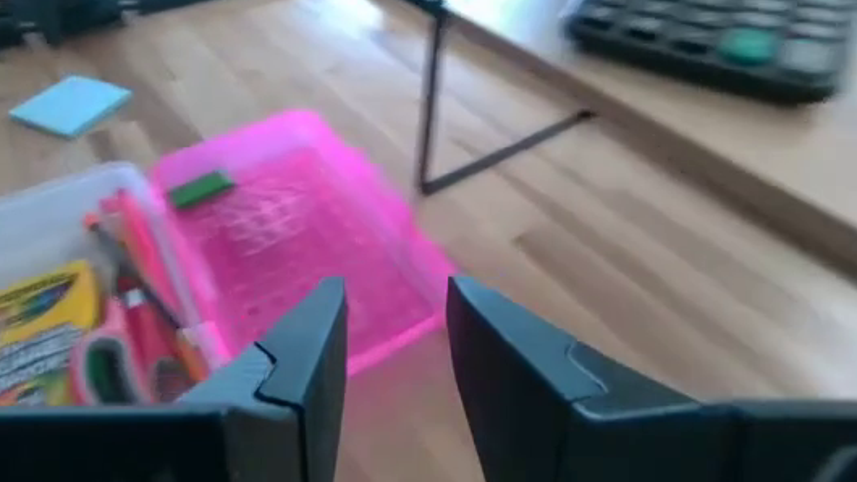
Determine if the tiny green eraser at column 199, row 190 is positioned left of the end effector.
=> Yes
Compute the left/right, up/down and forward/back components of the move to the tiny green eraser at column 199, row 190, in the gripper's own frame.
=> Left: 127 millimetres; down: 71 millimetres; forward: 277 millimetres
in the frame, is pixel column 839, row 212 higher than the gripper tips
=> Yes
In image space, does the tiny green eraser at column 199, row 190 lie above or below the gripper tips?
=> Above
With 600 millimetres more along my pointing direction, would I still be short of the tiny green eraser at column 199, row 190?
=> No
